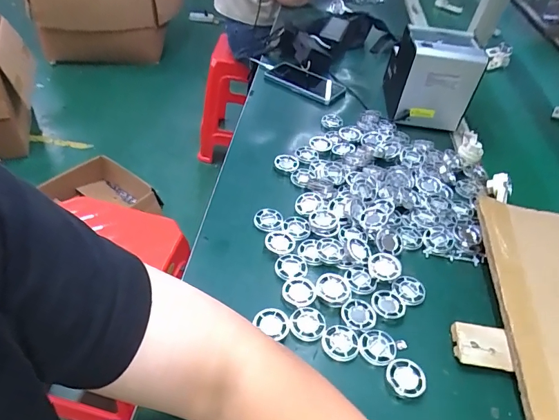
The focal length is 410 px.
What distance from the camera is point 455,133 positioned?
31.94 inches

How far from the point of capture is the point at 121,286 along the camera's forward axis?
262 mm

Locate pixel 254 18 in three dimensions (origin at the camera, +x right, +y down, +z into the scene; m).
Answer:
(-0.080, -0.616, 1.322)

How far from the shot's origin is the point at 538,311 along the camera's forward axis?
0.483m

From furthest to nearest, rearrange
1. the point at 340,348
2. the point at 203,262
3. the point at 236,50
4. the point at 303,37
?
the point at 236,50 > the point at 303,37 > the point at 203,262 > the point at 340,348

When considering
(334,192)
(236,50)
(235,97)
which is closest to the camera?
(334,192)

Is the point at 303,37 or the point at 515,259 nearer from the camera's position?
the point at 515,259

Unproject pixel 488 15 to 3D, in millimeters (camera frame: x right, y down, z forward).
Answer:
(420, -391, 838)

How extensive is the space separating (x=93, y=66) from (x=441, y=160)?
2222mm

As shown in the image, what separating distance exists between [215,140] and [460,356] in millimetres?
1456

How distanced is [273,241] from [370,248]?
0.129 metres

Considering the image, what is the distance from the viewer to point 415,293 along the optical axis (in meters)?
0.496

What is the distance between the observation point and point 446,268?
54.5 cm

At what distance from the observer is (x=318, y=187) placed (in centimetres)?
59.4

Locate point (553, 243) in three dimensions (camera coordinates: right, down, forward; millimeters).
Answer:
(369, 45, 554)

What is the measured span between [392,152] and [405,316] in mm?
320

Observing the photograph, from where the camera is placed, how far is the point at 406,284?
502 mm

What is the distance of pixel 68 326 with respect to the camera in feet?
0.745

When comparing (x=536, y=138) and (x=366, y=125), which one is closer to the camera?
(x=366, y=125)

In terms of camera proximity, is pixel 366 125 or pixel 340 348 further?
pixel 366 125

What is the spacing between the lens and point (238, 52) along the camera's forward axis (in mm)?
1480

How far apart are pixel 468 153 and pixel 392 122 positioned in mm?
148

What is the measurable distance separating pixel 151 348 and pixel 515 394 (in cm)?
37.5
